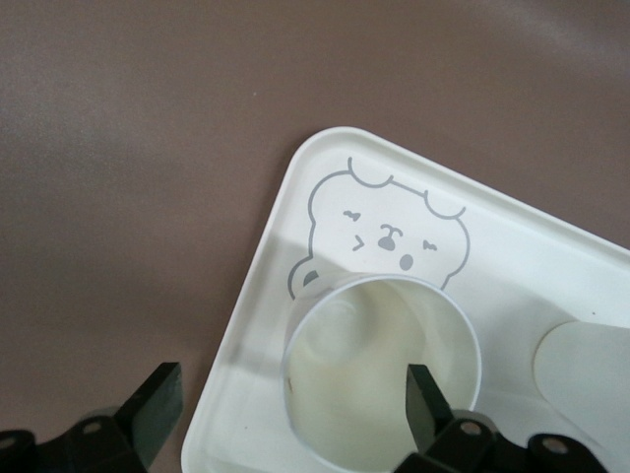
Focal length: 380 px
What's the range from the camera to the surface at (457, 85)?
Answer:
~22.8cm
What distance is the surface at (107, 147) from the camera at?
Answer:
~19.9cm
At what distance from the camera does the surface at (354, 322) appear?
Answer:
~21.6cm
Tell me how far into the scene the surface at (499, 269) sits, measured from the camera.
Answer:
~23.5cm
Is the surface at (356, 252) less than 30cm away from where the picture was taken? (Y/N)
Answer:
Y
Depth to the surface at (469, 240), please.
Answer:
~23.1cm
Give me the depth of the surface at (156, 343).
Answer:
~20.7cm
how far away is the surface at (469, 240) from the surface at (499, 269)
Answer:
~2.8cm
